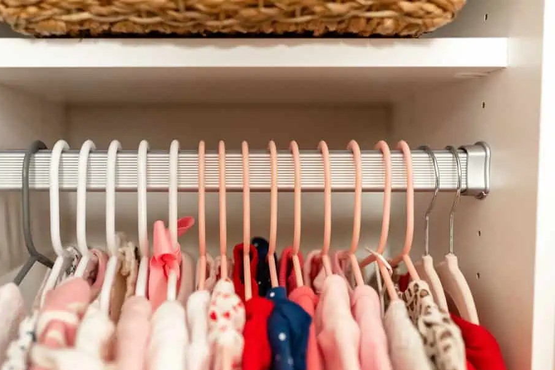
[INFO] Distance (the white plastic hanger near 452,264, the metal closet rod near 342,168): 110 millimetres
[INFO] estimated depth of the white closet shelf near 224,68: 561 millimetres
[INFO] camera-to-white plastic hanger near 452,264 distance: 585 millimetres
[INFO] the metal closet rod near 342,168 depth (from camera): 578 millimetres
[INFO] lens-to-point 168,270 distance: 570 millimetres
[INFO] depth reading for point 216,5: 512 millimetres
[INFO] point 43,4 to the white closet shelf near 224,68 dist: 131 millimetres
